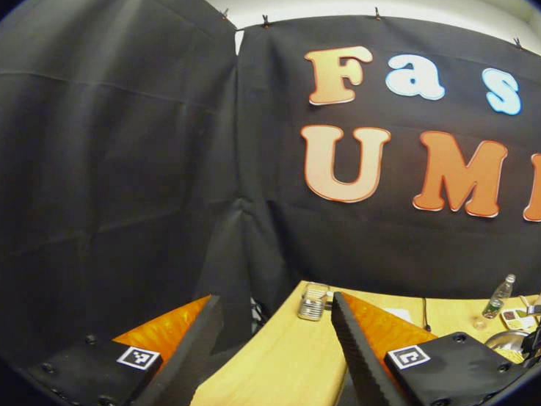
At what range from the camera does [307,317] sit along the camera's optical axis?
2.044 feet

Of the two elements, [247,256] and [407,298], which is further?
[247,256]

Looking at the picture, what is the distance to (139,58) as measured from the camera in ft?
1.49

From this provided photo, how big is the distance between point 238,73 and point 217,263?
89.0 centimetres

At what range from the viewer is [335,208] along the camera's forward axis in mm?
818

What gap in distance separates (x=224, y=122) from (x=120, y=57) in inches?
18.91

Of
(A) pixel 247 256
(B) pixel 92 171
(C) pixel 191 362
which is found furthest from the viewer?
(A) pixel 247 256

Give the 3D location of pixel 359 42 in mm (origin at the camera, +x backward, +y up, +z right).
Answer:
(-668, 711, 347)

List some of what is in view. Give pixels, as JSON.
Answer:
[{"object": "pot", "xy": [501, 342]}]

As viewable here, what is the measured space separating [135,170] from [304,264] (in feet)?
2.42

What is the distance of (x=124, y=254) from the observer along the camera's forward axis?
0.50 m

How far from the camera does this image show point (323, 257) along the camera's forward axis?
0.86 m

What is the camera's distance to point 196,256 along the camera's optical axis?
73.0cm

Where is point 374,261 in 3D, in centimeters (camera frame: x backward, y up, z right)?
(-76.5, -24.4, 37.2)

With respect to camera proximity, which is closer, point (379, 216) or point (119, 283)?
point (119, 283)

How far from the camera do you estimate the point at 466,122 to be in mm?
541

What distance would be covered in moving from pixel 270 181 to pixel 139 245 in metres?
0.57

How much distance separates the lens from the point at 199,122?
701 mm
